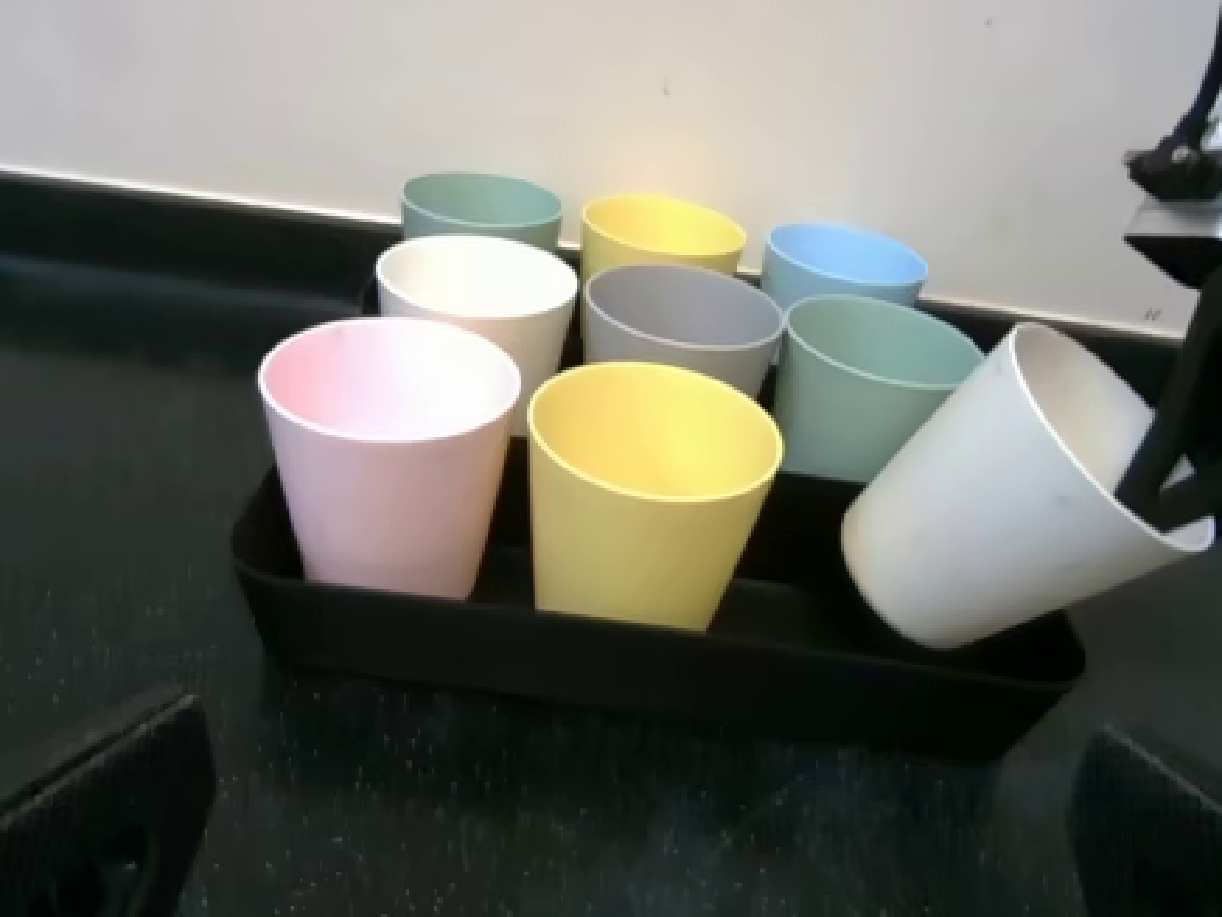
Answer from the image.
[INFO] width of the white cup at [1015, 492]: 68 mm
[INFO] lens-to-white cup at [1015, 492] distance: 247 mm
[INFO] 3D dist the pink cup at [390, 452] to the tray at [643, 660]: 98 mm
